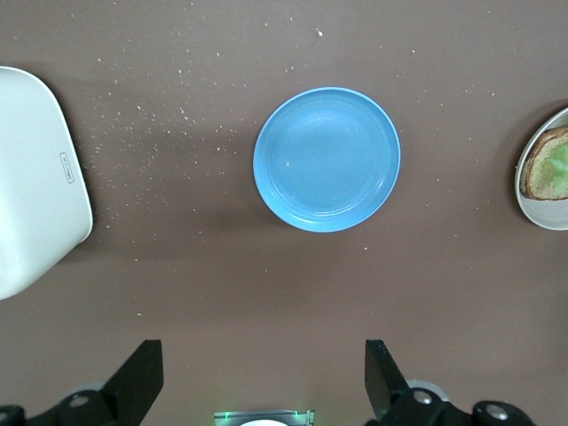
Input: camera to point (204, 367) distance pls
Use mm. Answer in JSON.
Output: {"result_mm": 614}
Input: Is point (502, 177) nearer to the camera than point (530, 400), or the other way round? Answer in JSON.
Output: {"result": "point (502, 177)"}
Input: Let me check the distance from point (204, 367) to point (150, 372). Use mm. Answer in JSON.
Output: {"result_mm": 529}
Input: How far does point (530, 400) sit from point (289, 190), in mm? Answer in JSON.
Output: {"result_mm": 693}
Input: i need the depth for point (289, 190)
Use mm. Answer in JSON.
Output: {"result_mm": 490}
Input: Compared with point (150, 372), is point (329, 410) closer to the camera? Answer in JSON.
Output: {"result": false}
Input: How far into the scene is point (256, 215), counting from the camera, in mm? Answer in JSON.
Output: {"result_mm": 509}
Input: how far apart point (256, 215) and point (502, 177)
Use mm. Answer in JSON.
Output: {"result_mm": 377}
